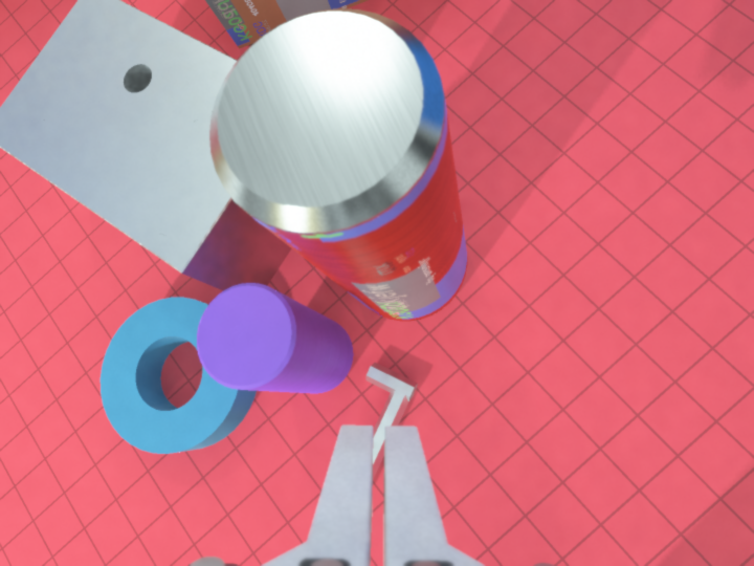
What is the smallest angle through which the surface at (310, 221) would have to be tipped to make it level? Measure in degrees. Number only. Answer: 45
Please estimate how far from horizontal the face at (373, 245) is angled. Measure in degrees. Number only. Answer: 90
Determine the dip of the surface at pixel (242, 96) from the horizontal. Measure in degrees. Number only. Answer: 0
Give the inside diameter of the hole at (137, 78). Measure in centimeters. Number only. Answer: 1.3
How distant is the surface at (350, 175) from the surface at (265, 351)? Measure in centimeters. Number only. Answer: 7.8
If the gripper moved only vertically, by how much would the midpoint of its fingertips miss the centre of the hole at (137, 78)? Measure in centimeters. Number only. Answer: 17.7
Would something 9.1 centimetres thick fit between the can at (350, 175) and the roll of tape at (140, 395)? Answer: no
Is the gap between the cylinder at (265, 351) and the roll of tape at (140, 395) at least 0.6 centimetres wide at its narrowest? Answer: yes
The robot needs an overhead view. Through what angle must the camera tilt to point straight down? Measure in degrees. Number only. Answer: 17
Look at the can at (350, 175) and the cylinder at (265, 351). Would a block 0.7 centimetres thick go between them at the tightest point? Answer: yes
